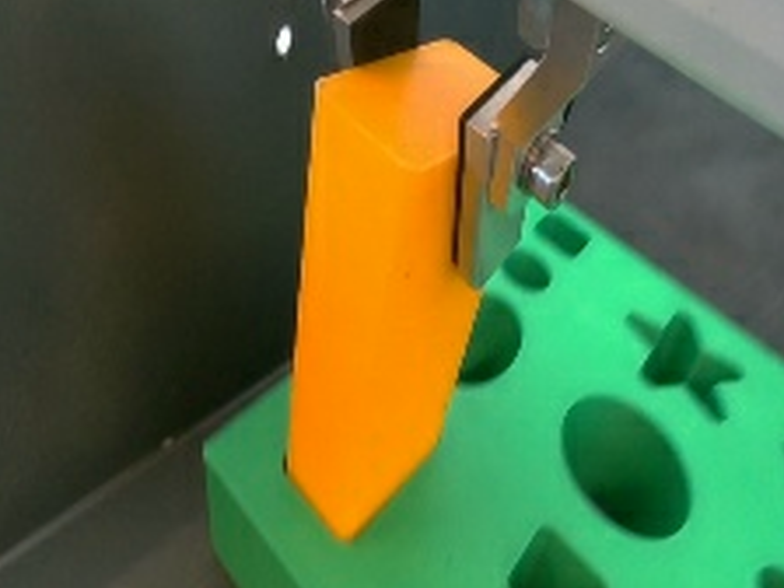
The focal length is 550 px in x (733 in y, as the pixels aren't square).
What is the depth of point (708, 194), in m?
0.363
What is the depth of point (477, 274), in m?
0.131
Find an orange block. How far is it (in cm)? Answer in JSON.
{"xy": [386, 313], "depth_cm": 12.8}
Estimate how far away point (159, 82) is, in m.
0.206
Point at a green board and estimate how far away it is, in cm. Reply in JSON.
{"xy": [554, 544], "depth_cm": 19.2}
